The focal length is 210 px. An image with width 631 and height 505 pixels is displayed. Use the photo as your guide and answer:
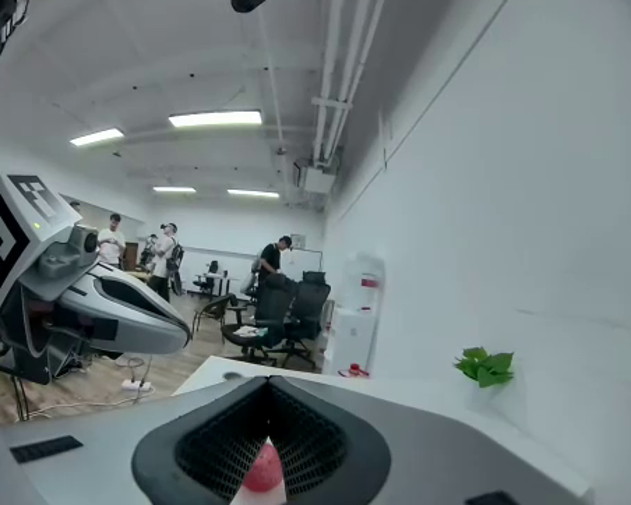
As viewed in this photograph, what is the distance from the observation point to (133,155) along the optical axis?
323.3cm

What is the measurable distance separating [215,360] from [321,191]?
3572 mm

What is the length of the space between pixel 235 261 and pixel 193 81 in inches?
135.23

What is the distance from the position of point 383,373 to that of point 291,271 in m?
3.33

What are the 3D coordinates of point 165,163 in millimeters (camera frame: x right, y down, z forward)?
(-3182, -2020, 3708)

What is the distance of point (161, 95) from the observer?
7.093ft

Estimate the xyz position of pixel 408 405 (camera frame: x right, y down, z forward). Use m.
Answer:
(0.280, 0.425, 0.502)

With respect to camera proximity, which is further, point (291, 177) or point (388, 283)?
point (291, 177)

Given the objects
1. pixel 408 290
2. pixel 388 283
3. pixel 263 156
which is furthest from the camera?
pixel 263 156

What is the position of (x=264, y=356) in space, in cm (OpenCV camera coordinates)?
(-53.2, 113.9, 207.9)

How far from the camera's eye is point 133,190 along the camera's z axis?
3852mm

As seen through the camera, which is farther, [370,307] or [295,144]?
[295,144]

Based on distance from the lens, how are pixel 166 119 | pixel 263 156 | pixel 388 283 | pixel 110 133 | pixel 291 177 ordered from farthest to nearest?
pixel 291 177, pixel 263 156, pixel 166 119, pixel 110 133, pixel 388 283

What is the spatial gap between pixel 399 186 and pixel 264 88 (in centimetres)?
226.2

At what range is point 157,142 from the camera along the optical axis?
2.93 meters

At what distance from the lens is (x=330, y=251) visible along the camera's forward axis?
3.88 m

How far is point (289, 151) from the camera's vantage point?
3491mm

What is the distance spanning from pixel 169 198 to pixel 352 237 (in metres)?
4.57

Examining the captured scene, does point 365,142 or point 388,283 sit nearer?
point 388,283

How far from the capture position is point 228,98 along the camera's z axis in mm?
2448

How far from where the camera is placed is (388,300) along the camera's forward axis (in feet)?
4.69

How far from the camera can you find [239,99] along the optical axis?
249.5 cm

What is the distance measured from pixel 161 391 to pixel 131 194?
4.88m
